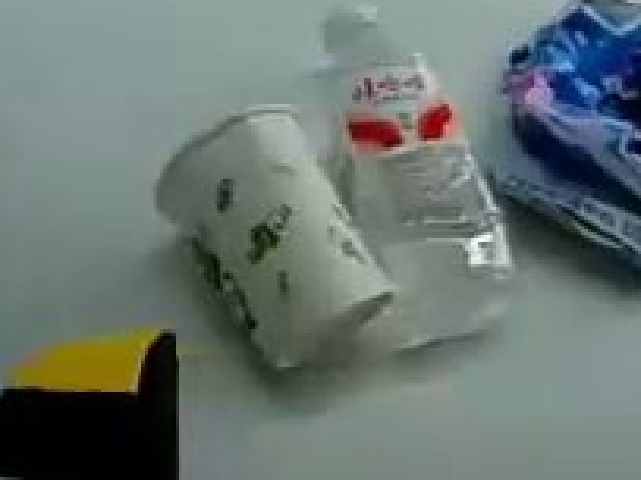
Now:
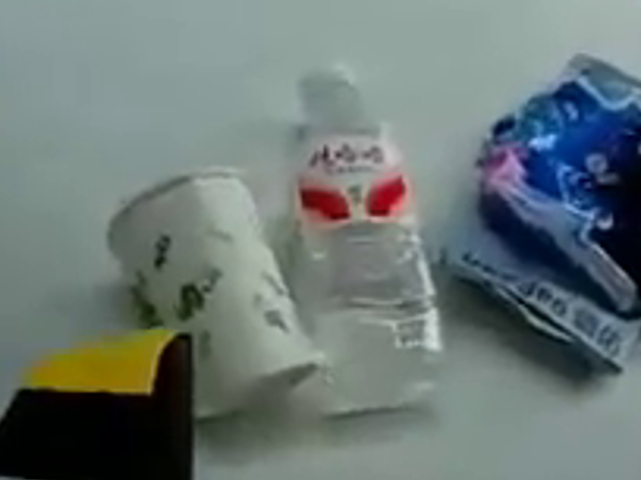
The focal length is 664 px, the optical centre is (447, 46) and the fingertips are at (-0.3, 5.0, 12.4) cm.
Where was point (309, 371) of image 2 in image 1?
[384, 302]
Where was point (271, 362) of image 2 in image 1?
[350, 294]
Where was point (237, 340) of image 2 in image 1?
[315, 275]
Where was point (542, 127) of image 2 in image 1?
[557, 53]
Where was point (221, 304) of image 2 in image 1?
[296, 239]
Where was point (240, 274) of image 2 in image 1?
[310, 207]
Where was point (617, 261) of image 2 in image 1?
out of view
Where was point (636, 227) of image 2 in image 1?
out of view
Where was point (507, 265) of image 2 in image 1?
[549, 183]
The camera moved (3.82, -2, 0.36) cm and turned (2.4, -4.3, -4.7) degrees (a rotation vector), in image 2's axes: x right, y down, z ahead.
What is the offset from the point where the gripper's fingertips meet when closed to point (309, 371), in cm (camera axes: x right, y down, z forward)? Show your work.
Match in image 1: (384, 302)
Lens distortion: too large to triangulate
Depth ≈ 23.0 cm
Right of the camera ≈ -5.3 cm
Down from the camera ≈ 12.5 cm
Offset = (right, down, depth) - fingertips = (-5.3, 12.5, 23.0) - (-0.3, 5.0, 12.4) = (-5.0, 7.5, 10.6) cm
If I closed now, would that point be between the fingertips? no
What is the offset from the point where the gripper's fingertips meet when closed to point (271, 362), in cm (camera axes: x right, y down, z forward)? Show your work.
Match in image 1: (350, 294)
Lens distortion: too large to triangulate
Depth ≈ 20.8 cm
Right of the camera ≈ -6.1 cm
Down from the camera ≈ 11.1 cm
Offset = (right, down, depth) - fingertips = (-6.1, 11.1, 20.8) - (-0.3, 5.0, 12.4) = (-5.8, 6.1, 8.4) cm
If I closed now, would that point be between the fingertips? no
